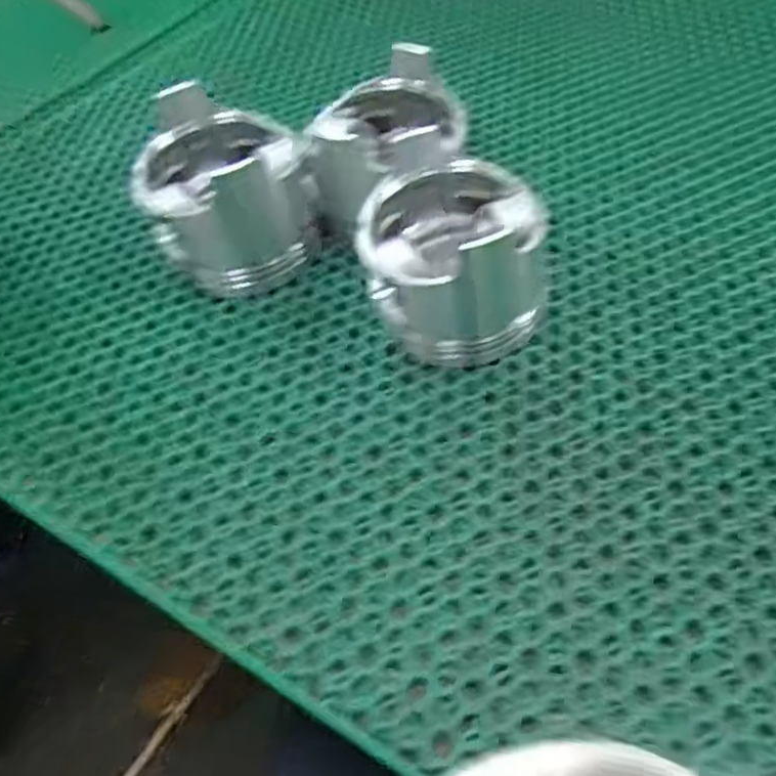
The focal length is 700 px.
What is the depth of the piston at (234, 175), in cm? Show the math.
Endpoints: (200, 84), (200, 287)
Actual size ≈ 11.1 cm
Size in pixels = 287 - 84 = 203 px
Distance = focal length * actual size / size in pixels = 700 * 11.1 / 203 = 38.3 cm
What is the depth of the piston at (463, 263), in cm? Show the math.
Endpoints: (456, 158), (456, 367)
Actual size ≈ 10.3 cm
Size in pixels = 367 - 158 = 209 px
Distance = focal length * actual size / size in pixels = 700 * 10.3 / 209 = 34.5 cm
